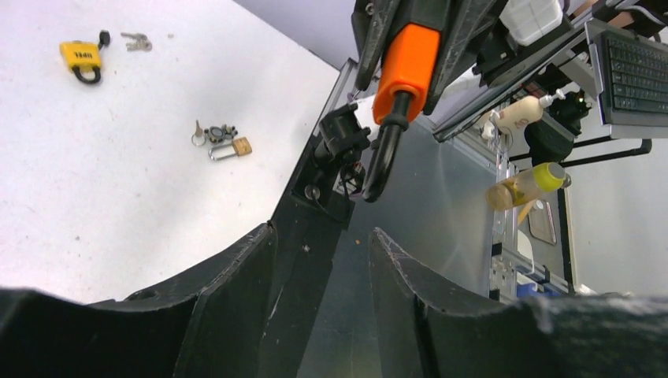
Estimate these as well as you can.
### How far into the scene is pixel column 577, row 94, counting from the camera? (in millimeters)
1208 mm

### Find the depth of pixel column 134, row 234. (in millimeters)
482 mm

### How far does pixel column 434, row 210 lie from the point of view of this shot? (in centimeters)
77.7 cm

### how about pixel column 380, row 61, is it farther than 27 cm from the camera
no

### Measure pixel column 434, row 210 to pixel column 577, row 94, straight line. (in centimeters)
87.2 cm

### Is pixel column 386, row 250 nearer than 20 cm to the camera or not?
yes

